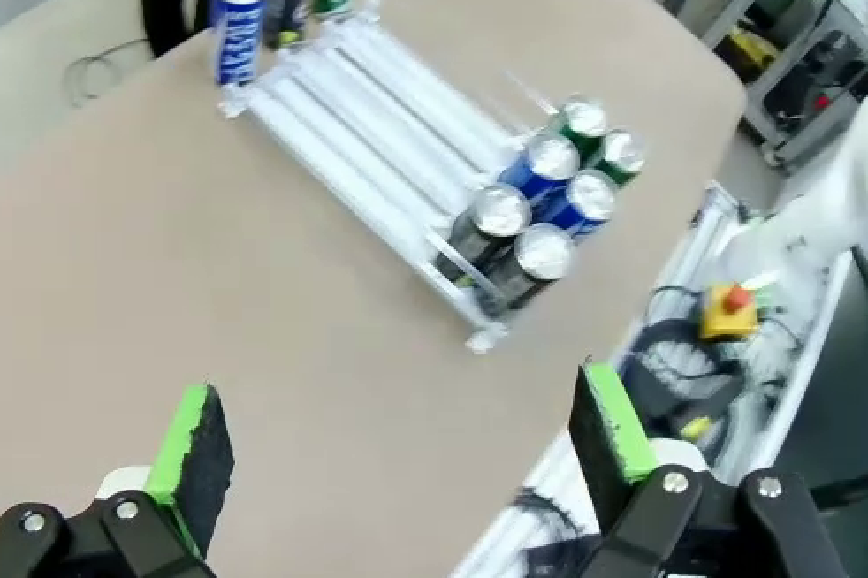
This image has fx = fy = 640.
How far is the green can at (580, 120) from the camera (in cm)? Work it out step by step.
True size: about 5.4 cm
Edge pixels: (566, 102), (600, 145)
Apparent size = sqrt((600 - 566)^2 + (145 - 102)^2) = 55 px
Distance from the camera = focal length * true size / apparent size = 640 * 5.4 / 55 = 62.8 cm
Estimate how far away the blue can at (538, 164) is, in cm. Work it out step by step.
True size: about 4.8 cm
Edge pixels: (523, 151), (563, 186)
Apparent size = sqrt((563 - 523)^2 + (186 - 151)^2) = 53 px
Distance from the camera = focal length * true size / apparent size = 640 * 4.8 / 53 = 58.0 cm
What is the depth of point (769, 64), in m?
2.184
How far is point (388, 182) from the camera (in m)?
0.676
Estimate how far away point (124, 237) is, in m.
0.591
